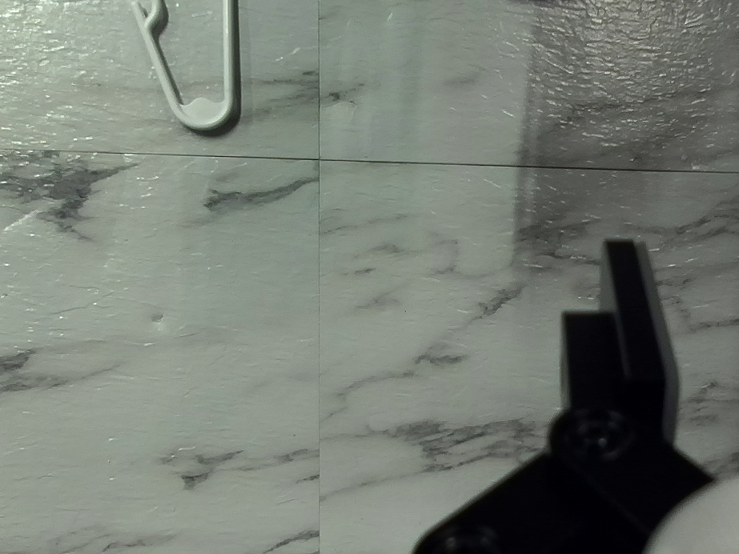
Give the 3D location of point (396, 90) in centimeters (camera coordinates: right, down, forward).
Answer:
(1.9, -12.3, 56.6)

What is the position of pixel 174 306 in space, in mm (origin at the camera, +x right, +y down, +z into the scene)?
(-120, 19, 567)

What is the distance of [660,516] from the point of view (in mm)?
84

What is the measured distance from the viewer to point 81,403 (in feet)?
1.863

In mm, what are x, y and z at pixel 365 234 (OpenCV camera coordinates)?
(-1, -28, 569)

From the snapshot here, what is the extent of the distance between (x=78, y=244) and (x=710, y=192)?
0.420 metres

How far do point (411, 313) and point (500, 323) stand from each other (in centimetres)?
6.0

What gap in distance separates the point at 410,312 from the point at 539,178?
12.7 cm

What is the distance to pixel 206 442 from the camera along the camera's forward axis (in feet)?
1.875

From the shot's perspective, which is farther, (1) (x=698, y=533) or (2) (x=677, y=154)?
(2) (x=677, y=154)

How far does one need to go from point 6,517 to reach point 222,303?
182 mm

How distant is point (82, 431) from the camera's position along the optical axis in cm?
56.9

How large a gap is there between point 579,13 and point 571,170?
4.26 inches

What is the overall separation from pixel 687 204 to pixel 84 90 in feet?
1.312

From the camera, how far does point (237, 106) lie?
0.562 metres

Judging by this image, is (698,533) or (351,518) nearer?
(698,533)

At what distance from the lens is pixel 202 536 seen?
0.574m

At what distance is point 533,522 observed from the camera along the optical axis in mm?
96

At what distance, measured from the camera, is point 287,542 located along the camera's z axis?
1.888 feet

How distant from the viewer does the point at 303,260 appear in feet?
1.865
